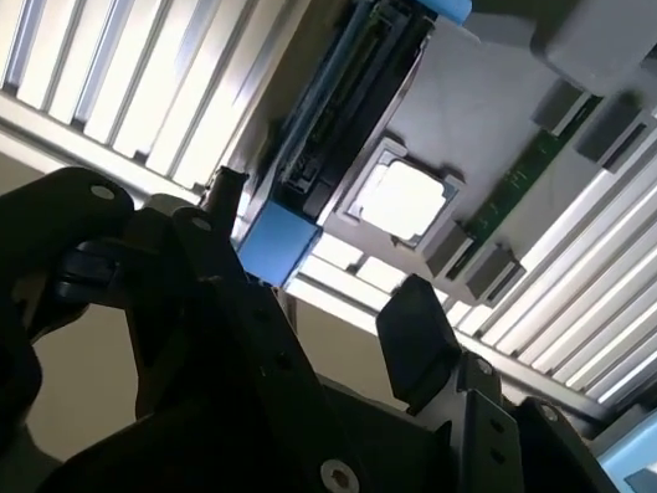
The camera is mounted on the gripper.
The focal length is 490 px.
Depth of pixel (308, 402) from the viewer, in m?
0.074
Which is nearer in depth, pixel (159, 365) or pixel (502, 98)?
pixel (159, 365)
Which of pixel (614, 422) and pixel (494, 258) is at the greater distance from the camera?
pixel (614, 422)
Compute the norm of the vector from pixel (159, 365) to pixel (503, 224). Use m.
0.255
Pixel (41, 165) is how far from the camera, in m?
0.311
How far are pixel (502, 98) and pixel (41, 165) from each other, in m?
0.290
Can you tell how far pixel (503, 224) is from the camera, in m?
0.305
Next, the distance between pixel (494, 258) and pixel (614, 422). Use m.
0.206
